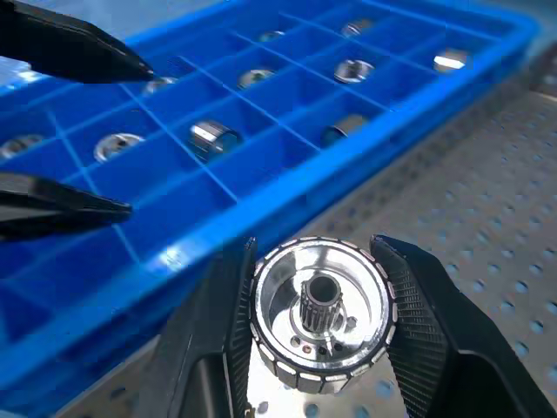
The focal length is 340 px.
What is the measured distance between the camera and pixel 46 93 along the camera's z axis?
268 millimetres

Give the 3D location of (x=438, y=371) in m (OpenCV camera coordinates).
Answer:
(0.031, 0.030, 0.064)

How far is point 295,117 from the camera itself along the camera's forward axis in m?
0.23

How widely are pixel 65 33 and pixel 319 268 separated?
0.471ft

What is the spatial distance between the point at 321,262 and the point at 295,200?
81 millimetres

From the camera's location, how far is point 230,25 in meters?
0.34

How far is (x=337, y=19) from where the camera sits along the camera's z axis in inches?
12.79

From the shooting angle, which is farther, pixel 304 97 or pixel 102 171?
pixel 304 97

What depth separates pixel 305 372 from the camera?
7.6cm

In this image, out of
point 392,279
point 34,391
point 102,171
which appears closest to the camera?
point 392,279

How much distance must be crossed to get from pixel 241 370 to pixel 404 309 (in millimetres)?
40

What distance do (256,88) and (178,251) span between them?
165mm

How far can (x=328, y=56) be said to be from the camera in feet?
0.94

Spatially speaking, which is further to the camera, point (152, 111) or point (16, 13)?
point (152, 111)

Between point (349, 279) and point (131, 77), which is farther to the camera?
point (131, 77)

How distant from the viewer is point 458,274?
18.9 cm

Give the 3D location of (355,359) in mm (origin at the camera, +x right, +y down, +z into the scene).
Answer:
(18, 34, 76)

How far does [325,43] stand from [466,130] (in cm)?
14.3

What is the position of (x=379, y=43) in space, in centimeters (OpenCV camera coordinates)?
(9.5, -14.8, 30.5)

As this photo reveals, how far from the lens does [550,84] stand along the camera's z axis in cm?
27.4

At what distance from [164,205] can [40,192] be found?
0.316ft

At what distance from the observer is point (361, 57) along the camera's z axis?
29.1cm

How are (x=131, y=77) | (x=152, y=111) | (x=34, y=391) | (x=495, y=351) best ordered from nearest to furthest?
1. (x=495, y=351)
2. (x=34, y=391)
3. (x=131, y=77)
4. (x=152, y=111)
